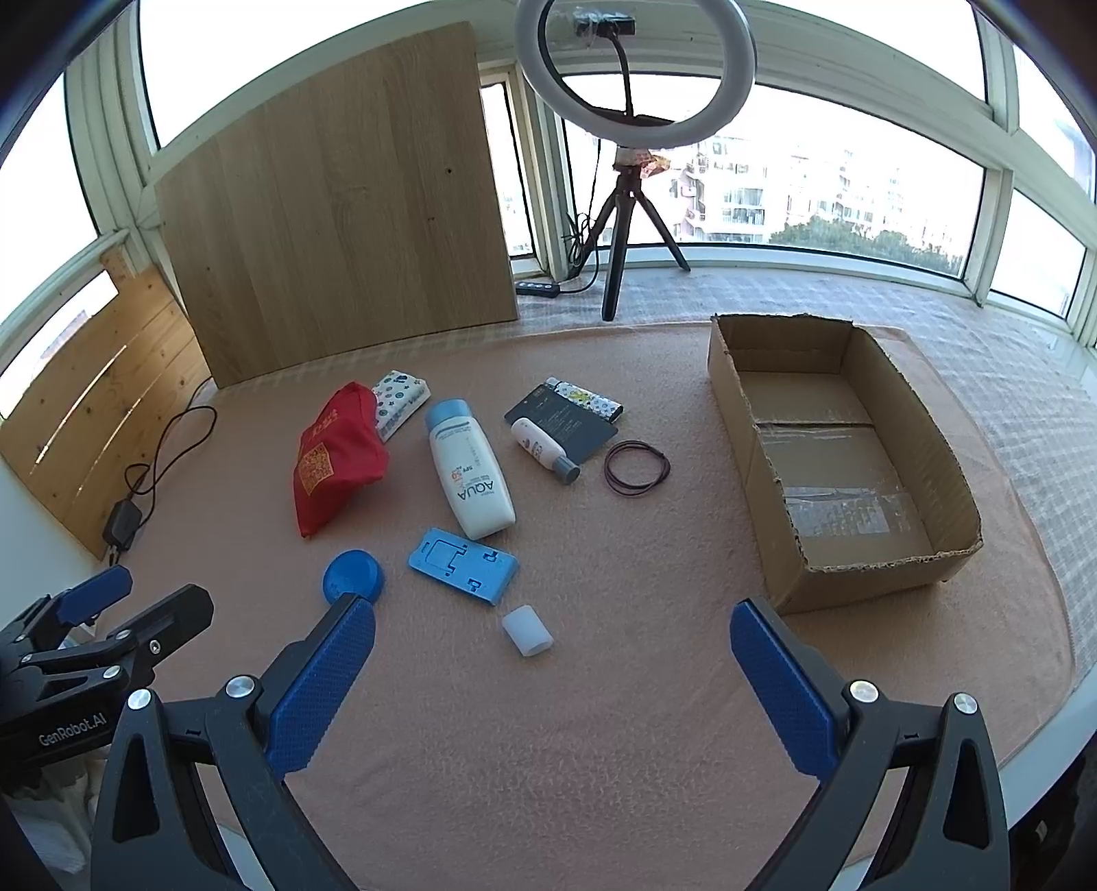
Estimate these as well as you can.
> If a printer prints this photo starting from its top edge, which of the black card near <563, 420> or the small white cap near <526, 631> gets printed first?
the black card
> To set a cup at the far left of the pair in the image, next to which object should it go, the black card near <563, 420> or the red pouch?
the red pouch
